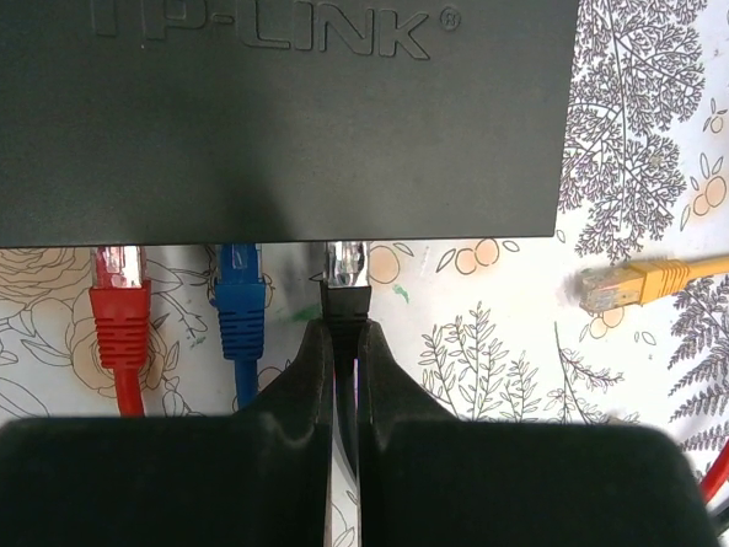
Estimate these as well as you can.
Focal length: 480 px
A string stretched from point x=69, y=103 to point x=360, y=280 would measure 78 millimeters.
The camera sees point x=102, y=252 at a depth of 114 millimeters.
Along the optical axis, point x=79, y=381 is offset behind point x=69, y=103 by 40 millimeters.
